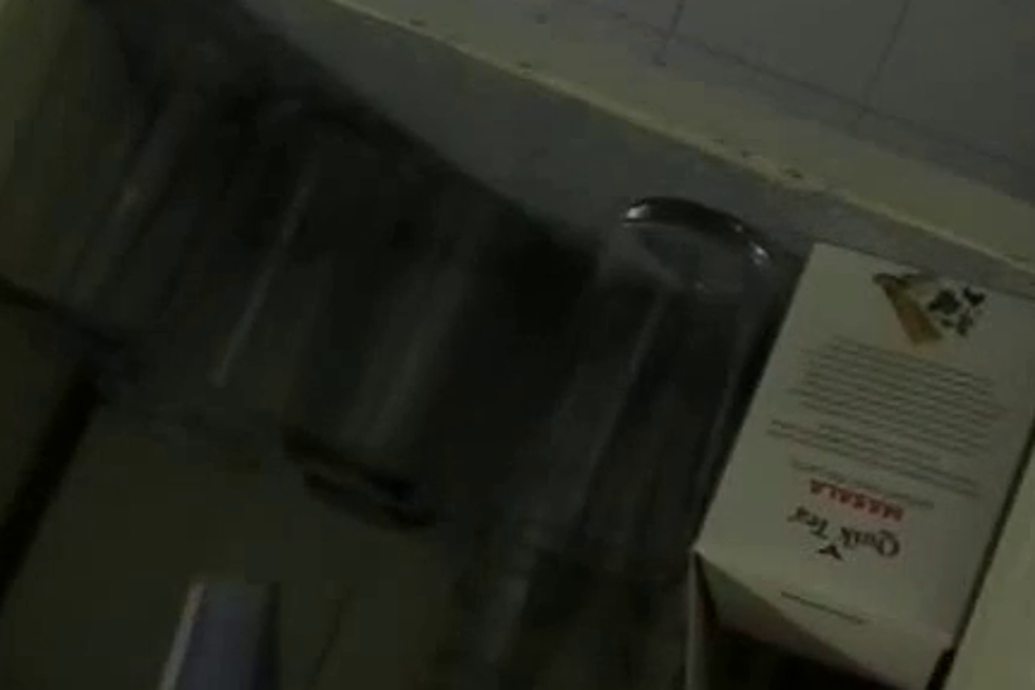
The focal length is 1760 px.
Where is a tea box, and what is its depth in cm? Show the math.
Pixel: (902, 425)
Endpoints: (804, 649), (943, 277)
Size in pixels = √((943 − 804)² + (649 − 277)²) = 397 px
Real size ≈ 14.2 cm
Depth = focal length × real size / size in pixels = 1760 × 14.2 / 397 = 63.0 cm
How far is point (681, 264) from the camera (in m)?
0.679
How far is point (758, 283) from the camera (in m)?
0.668
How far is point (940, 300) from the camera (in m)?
0.624
